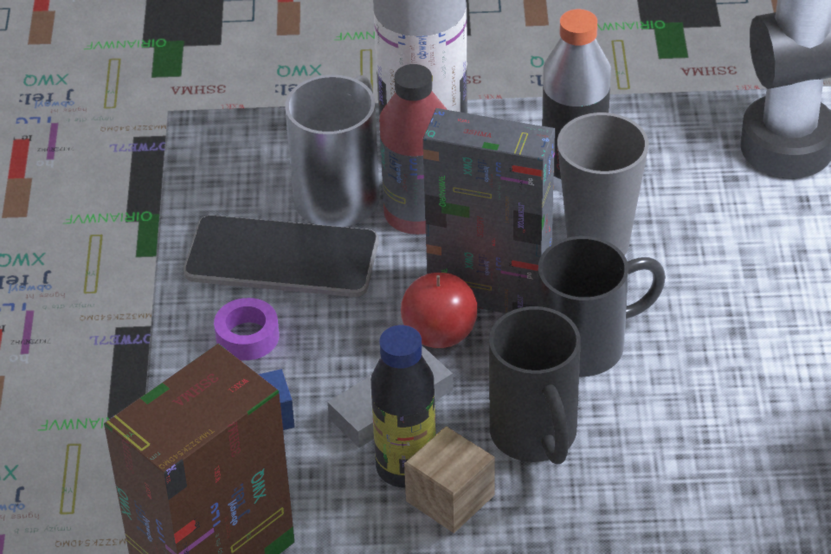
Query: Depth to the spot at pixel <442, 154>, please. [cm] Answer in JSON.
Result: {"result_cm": 168}
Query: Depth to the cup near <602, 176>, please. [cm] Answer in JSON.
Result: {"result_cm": 174}
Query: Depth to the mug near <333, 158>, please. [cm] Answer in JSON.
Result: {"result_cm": 181}
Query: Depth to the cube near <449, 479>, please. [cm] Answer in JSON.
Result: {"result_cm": 161}
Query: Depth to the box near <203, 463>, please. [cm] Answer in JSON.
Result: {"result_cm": 149}
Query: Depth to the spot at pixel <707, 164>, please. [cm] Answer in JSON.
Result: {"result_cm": 190}
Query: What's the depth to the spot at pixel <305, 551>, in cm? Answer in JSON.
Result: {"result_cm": 162}
